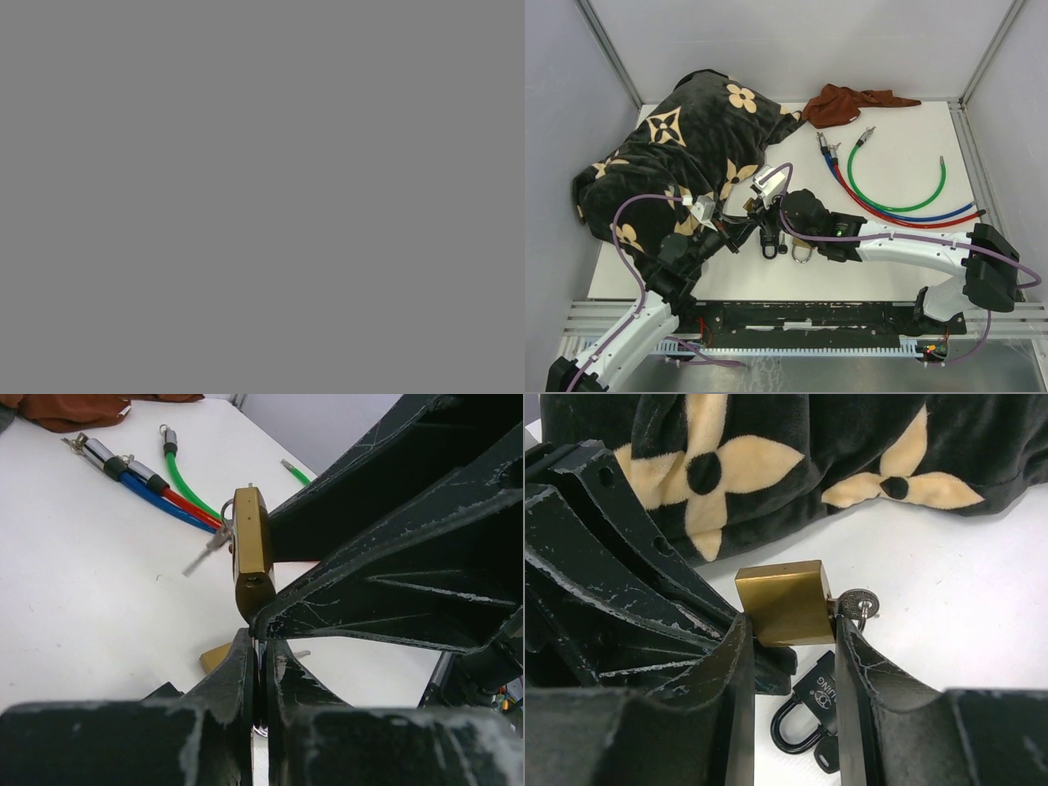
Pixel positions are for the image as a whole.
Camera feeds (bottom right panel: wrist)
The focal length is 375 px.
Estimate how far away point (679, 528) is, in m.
0.32
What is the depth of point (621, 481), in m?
0.14
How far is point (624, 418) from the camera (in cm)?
27.4
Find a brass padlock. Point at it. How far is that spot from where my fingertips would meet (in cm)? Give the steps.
Where the fingertips would meet: at (799, 622), depth ≈ 15.0 cm
Brass padlock: at (785, 603), depth ≈ 13.4 cm
Forward = object depth - fingertip depth = 13.4 - 15.0 = -1.6 cm
Right of the fingertips ≈ -0.5 cm
Down from the fingertips ≈ -0.8 cm
Total distance = sqrt(forward^2 + right^2 + down^2) = sqrt((-1.6)^2 + (-0.5)^2 + (-0.8)^2) = 1.9 cm
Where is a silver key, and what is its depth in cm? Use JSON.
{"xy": [858, 603], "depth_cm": 14.5}
